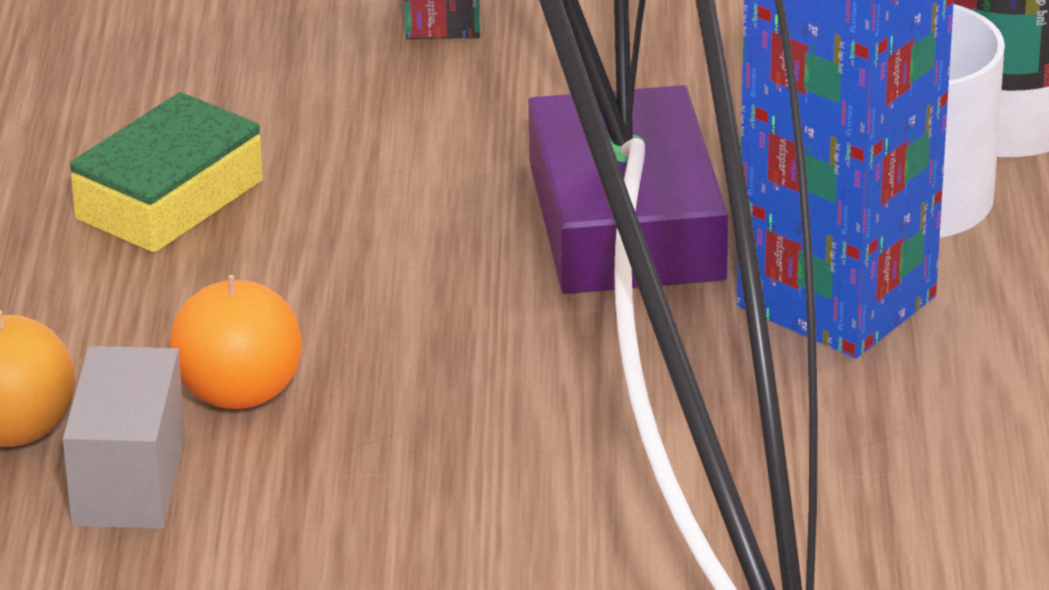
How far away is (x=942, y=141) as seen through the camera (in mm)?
1774

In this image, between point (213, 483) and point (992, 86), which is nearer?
point (213, 483)

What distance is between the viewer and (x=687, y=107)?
6.221 ft

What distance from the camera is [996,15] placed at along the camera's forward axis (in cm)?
188.6

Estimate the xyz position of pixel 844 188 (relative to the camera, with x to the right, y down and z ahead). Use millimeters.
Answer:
(149, -50, 1738)

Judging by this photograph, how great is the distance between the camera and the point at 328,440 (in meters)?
1.737

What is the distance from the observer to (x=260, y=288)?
1.746 metres

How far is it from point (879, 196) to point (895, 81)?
2.32 inches

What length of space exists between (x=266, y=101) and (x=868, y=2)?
42.7 cm

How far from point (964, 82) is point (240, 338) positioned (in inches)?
14.96

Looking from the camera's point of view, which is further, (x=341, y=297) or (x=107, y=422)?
(x=341, y=297)

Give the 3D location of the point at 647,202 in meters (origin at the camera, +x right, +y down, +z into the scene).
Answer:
(0.060, -0.045, 1.824)

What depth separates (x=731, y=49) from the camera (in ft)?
6.643

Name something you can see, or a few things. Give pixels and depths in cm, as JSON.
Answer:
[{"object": "block", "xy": [124, 437], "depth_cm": 165.9}]

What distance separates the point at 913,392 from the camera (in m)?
1.762

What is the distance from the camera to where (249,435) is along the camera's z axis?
1.741 metres

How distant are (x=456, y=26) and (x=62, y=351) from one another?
395mm
